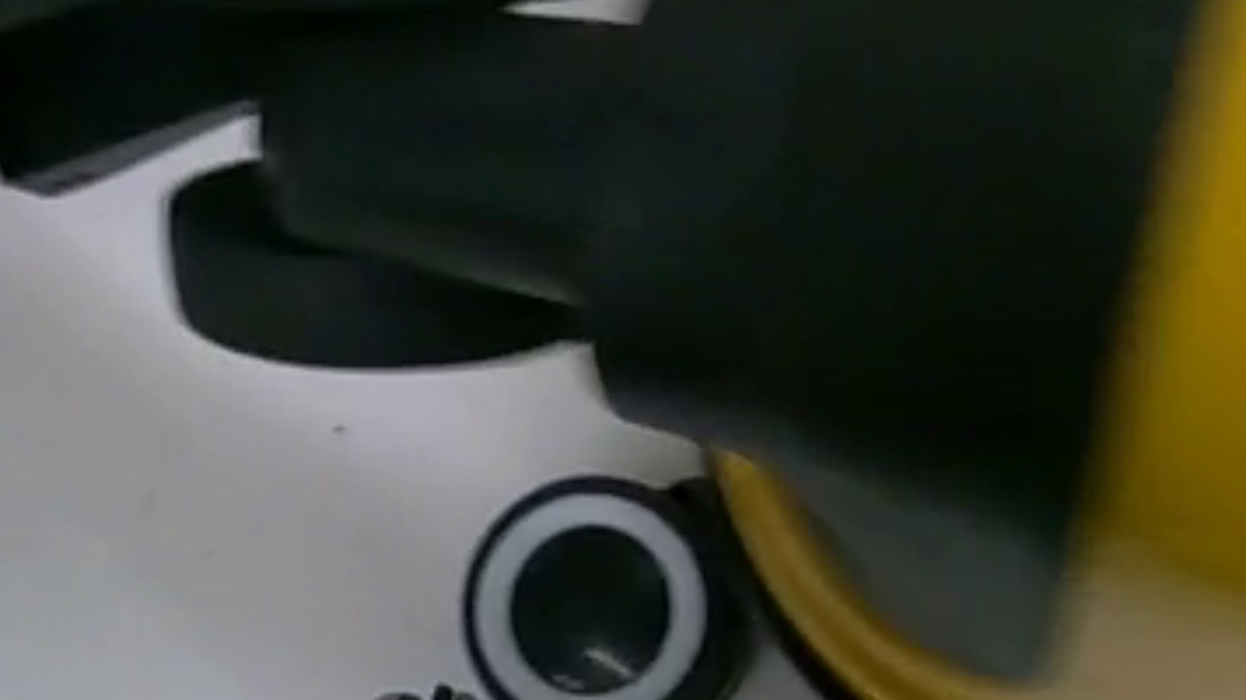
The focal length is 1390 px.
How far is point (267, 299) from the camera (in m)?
0.15
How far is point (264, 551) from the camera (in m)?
0.35
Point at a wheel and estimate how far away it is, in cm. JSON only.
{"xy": [607, 631], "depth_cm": 29.6}
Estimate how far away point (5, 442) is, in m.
0.39
